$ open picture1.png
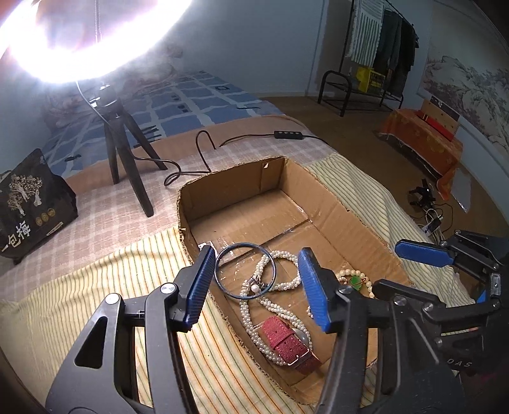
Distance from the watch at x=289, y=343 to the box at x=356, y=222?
About 6.2in.
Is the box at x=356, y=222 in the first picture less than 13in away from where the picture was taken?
Yes.
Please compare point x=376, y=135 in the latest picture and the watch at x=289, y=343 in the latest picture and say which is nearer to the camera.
The watch at x=289, y=343 in the latest picture.
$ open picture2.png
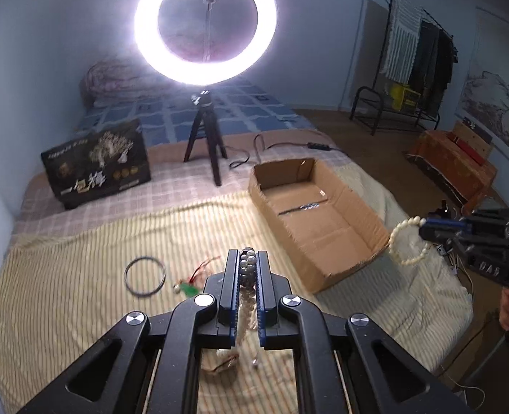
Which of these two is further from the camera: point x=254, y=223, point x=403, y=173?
Point x=403, y=173.
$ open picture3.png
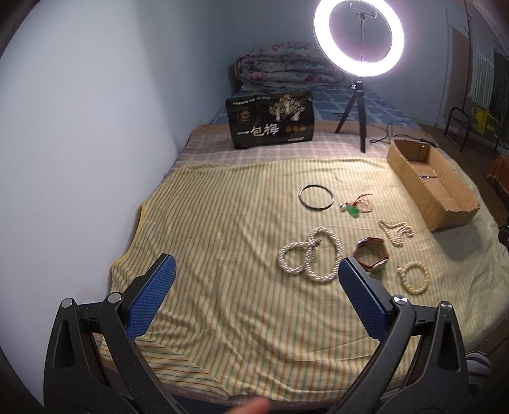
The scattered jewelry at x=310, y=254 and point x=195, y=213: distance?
About 8.8in.
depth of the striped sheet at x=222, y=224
About 13.8in.
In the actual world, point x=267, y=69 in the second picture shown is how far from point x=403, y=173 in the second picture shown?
About 52.1in.
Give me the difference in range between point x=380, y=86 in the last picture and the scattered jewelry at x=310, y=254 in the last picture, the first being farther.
About 41.2in.
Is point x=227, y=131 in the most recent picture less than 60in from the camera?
Yes.
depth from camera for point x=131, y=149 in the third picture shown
About 14.1in.
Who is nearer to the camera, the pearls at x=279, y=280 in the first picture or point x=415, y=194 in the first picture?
The pearls at x=279, y=280 in the first picture.
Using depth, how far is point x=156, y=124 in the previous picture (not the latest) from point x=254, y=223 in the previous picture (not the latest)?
About 22.5in.
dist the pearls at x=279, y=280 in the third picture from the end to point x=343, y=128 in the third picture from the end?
About 58.3in.
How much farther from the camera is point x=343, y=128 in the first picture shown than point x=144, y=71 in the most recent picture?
39.5in.
